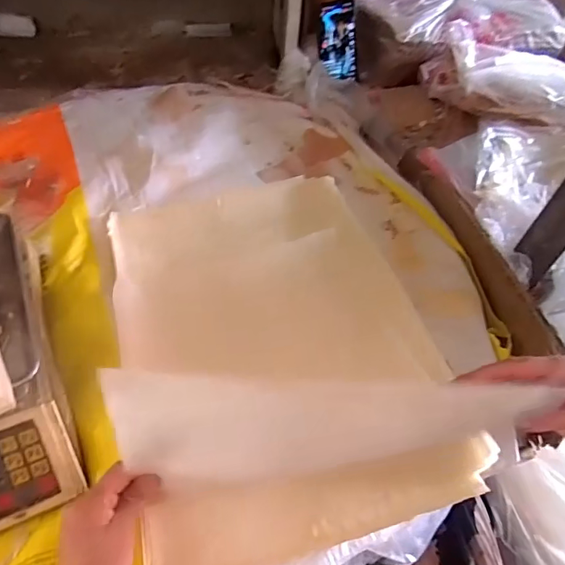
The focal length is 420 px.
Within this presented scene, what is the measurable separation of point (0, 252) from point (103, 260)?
0.427 ft

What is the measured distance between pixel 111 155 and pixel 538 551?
899 millimetres

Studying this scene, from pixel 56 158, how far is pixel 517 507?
92.9 centimetres

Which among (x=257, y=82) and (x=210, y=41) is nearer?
(x=257, y=82)

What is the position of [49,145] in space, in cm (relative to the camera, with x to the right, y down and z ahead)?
(-40.3, -23.7, 70.8)

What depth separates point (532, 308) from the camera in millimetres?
479

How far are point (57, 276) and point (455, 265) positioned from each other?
54.0 centimetres

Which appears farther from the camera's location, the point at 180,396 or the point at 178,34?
the point at 178,34

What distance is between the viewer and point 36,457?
0.374 meters

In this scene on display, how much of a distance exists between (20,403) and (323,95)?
737mm

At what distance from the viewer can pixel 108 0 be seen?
3.382 ft

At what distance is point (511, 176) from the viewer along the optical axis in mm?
642

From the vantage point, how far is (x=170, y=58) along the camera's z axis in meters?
1.012

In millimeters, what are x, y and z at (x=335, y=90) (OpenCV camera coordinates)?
(103, -375, 827)

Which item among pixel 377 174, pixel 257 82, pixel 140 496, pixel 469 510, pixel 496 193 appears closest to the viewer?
pixel 140 496

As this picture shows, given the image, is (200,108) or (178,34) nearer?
(200,108)

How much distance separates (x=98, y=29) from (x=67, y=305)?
907 mm

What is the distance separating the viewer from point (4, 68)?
925 millimetres

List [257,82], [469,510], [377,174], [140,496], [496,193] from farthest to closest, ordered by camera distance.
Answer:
[257,82]
[377,174]
[496,193]
[469,510]
[140,496]

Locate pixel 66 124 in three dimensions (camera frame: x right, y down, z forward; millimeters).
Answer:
(-392, -288, 748)

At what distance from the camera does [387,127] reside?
0.799 m

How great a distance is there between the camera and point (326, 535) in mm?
397

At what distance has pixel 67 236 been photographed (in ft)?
1.882
